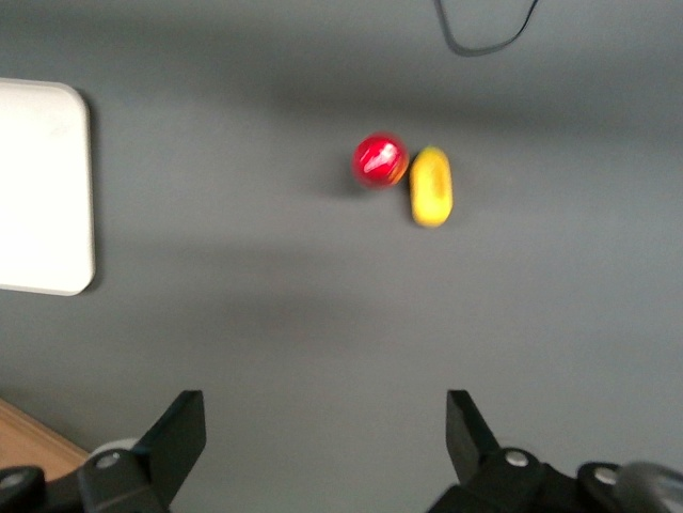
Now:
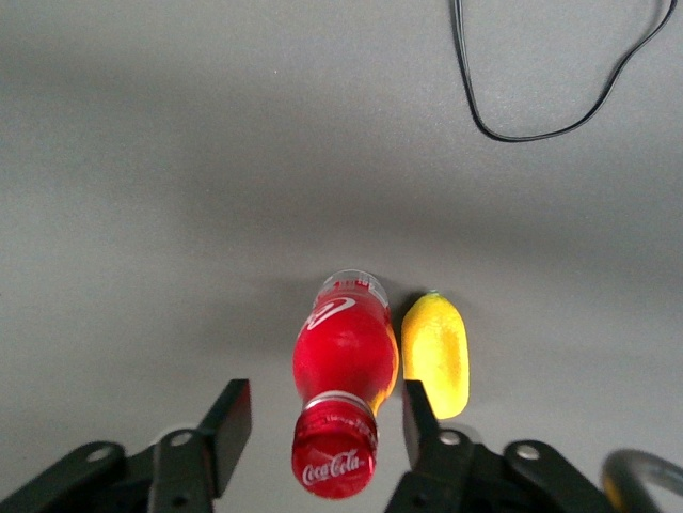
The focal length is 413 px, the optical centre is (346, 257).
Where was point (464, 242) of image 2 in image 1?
[446, 119]
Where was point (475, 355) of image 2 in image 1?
[457, 191]
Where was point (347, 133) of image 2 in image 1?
[371, 55]
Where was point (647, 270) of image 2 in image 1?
[562, 130]
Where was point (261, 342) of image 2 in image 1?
[324, 191]
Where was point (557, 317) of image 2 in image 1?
[507, 164]
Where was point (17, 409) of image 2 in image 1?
[175, 246]
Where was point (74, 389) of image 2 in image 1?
[209, 231]
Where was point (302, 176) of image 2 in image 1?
[345, 84]
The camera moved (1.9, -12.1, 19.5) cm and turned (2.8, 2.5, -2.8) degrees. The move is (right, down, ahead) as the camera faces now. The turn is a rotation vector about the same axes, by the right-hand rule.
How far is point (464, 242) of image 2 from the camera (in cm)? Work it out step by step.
In image 1: (446, 119)
Lens distortion: small
Without the rotation = (446, 119) rotated by (-2.8, -2.5, 2.8) degrees = (432, 147)
Shift in y = 147 - 242 = -95 px
Pixels from centre = 147 - 257 = -110 px
Depth = (focal length × move down - pixels from centre × move ahead) / shift = (413 × (-12.1) - (-110) × 19.5) / (-95) = (-4997.3 - (-2145)) / (-95) = -2852.3 / (-95) = 30.0 cm
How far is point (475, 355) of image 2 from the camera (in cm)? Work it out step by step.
In image 1: (457, 191)
Lens distortion: small
Without the rotation = (457, 191) rotated by (-2.8, -2.5, 2.8) degrees = (440, 217)
Shift in y = 217 - 355 = -138 px
Pixels from centre = 217 - 257 = -40 px
Depth = (focal length × move down - pixels from centre × move ahead) / shift = (413 × (-12.1) - (-40) × 19.5) / (-138) = (-4997.3 - (-780)) / (-138) = -4217.3 / (-138) = 30.6 cm
